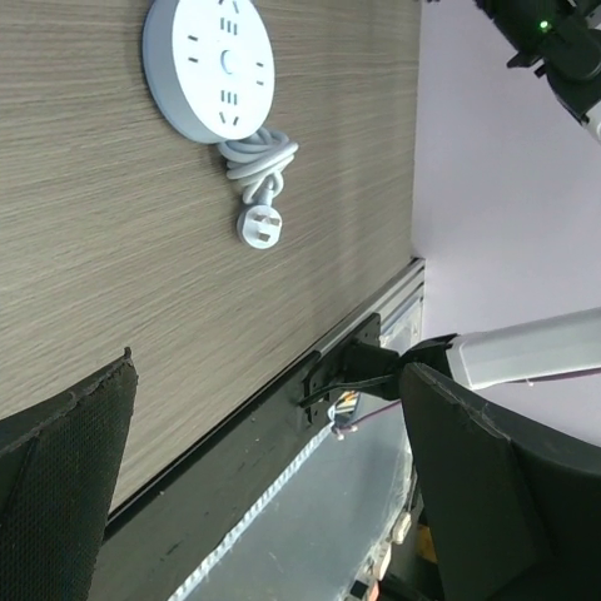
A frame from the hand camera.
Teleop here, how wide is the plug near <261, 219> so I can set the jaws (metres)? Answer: Approx. 0.035 metres.
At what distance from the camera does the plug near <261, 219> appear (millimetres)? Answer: Approx. 402 millimetres.
